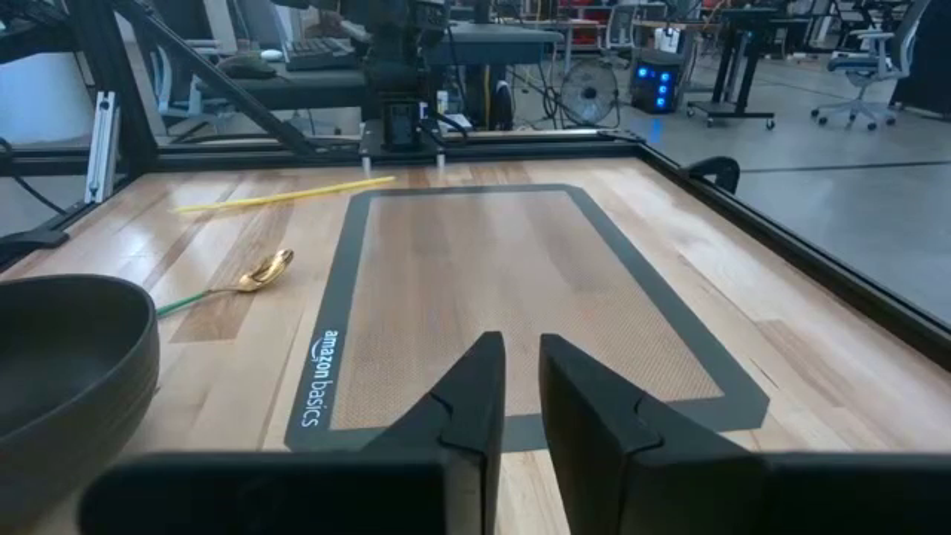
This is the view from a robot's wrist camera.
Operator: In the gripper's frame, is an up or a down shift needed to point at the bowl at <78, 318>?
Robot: down
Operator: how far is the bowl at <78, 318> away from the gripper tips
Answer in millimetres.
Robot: 289 millimetres
